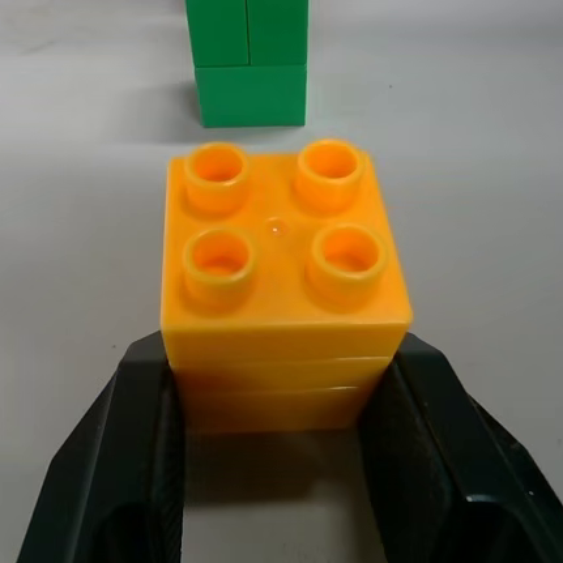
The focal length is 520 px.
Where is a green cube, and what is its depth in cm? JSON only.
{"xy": [237, 97], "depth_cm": 14.2}
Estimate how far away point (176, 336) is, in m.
0.069
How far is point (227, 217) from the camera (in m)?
0.079
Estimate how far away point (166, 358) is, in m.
0.079
